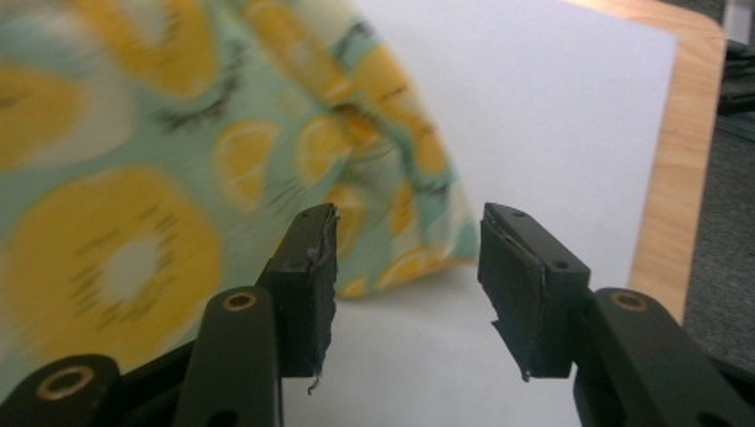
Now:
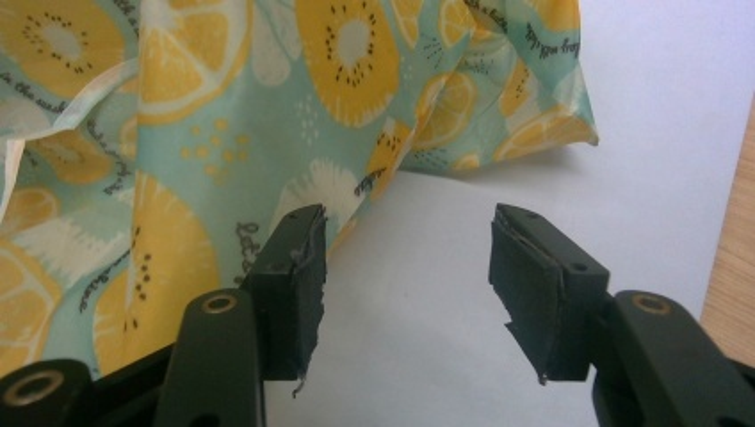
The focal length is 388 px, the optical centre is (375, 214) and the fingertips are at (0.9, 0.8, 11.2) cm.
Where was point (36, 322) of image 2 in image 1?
out of view
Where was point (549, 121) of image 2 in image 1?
[425, 260]
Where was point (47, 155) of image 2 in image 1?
out of view
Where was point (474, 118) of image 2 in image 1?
[363, 233]
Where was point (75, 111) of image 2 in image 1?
out of view
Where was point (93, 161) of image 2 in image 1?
out of view
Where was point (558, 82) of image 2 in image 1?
[430, 223]
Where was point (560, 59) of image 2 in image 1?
[429, 200]
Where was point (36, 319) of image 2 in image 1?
out of view
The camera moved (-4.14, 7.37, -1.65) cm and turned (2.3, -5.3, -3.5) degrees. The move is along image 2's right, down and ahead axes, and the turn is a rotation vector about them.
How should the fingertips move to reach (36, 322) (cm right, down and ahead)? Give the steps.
Match in image 1: out of view, so can't triangulate
Estimated depth: about 18.3 cm
Right of the camera: about -16.2 cm
Down from the camera: about 5.2 cm
From the fingertips = (right, down, depth) - fingertips = (-16.2, 5.2, 18.3) - (0.9, 0.8, 11.2) = (-17.1, 4.4, 7.1) cm
If I closed now, would that point be between the fingertips? no
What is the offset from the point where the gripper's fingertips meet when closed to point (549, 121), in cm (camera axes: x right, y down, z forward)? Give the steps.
Match in image 1: (425, 260)
Lens distortion: small
Corrected for the turn = (425, 260) rotated by (-2.3, 5.3, 3.5) degrees = (459, 281)
Parallax in y = 281 - 121 = 160 px
Pixels from centre = 281 - 214 = 67 px
Depth = (focal length * move down - pixels from centre * move ahead) / parallax = (388 * 7.37 - 67 * (-1.65)) / 160 = (2859.56 - (-110.55)) / 160 = 2970.11 / 160 = 18.6 cm
Right of the camera = (x - centre x) * depth / focal length = (549 - 375) * 18.6 / 388 = 8.3 cm
Down from the camera = (y - centre y) * depth / focal length = (121 - 214) * 18.6 / 388 = -4.5 cm
From the fingertips = (right, down, depth) - fingertips = (8.3, -4.5, 18.6) - (0.9, 0.8, 11.2) = (7.4, -5.3, 7.4) cm
If I closed now, would that point be between the fingertips? no
